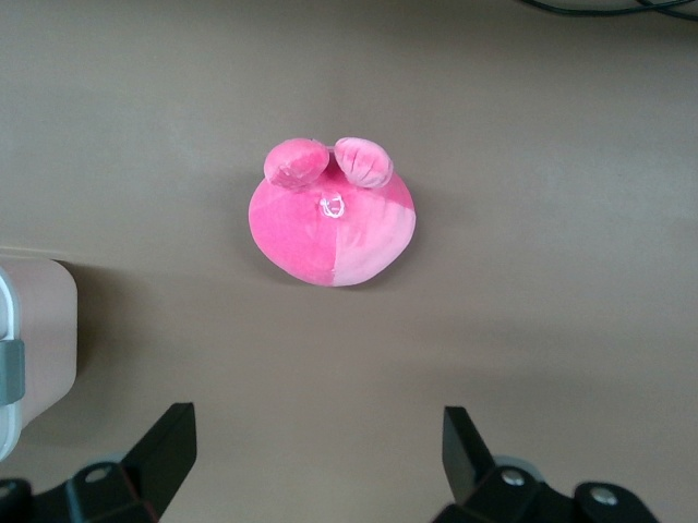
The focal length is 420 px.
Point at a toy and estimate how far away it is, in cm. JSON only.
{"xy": [333, 223], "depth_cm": 40.3}
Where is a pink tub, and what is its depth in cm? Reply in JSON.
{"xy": [39, 328], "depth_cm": 46.8}
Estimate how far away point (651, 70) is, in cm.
52.5
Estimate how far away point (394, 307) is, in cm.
56.1
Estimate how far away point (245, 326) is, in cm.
56.6
